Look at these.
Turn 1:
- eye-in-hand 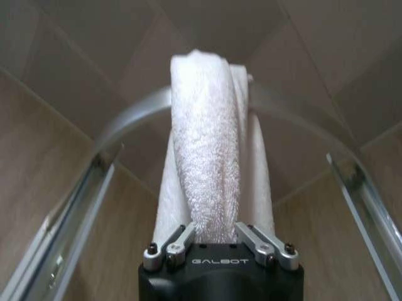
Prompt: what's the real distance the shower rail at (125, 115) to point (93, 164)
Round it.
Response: approximately 14 cm

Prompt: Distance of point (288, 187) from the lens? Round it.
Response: approximately 103 cm

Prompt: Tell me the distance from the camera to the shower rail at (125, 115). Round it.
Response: approximately 48 cm

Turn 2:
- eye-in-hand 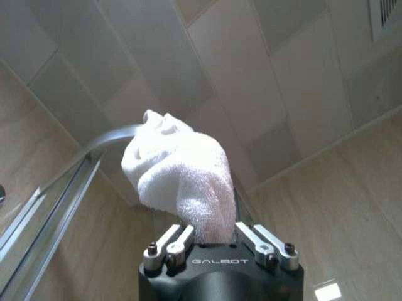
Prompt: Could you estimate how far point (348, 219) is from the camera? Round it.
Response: approximately 96 cm

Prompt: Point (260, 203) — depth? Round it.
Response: approximately 132 cm

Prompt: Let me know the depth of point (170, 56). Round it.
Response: approximately 104 cm

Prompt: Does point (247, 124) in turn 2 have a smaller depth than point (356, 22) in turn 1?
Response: no

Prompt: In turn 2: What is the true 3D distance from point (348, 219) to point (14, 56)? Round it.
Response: approximately 178 cm

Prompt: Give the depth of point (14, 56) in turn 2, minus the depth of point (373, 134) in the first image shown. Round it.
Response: 21 cm

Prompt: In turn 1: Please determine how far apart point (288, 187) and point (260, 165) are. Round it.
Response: approximately 80 cm

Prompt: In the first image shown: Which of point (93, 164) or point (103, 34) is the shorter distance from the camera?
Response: point (93, 164)

